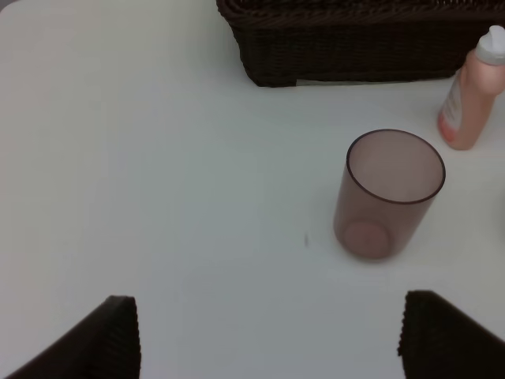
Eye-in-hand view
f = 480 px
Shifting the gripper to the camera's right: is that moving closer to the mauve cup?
Yes
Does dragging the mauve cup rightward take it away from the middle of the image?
Yes
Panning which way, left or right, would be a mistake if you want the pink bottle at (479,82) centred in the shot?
Left
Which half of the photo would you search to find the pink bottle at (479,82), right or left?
Right
